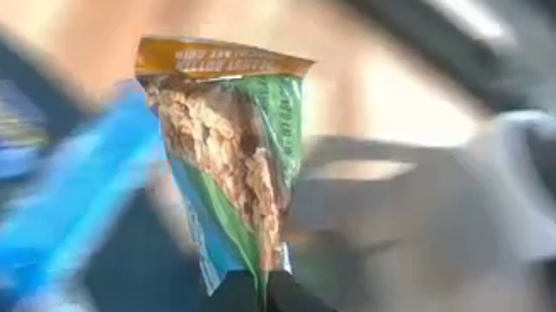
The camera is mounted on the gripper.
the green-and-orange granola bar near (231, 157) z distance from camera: 11.5 cm.
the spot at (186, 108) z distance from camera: 11.7 cm.
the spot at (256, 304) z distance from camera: 8.9 cm.
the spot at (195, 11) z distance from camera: 34.3 cm.
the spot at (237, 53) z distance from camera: 12.4 cm.
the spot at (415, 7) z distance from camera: 51.9 cm.
